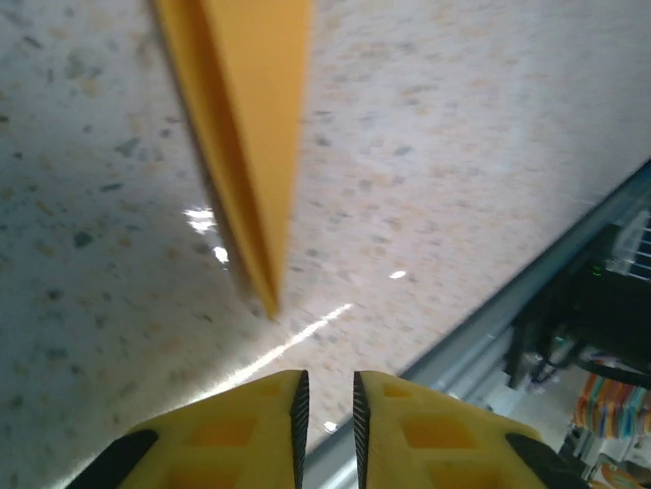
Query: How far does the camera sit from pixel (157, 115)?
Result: The depth is 0.070 m.
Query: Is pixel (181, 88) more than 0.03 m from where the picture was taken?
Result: Yes.
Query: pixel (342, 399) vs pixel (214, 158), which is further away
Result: pixel (342, 399)
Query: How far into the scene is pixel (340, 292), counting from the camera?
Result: The depth is 0.123 m.
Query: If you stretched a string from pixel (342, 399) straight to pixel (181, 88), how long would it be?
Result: My estimate is 0.118 m.
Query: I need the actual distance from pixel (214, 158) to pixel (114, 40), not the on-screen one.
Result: Estimated: 0.025 m.
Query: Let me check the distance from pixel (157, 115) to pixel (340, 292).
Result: About 0.074 m.
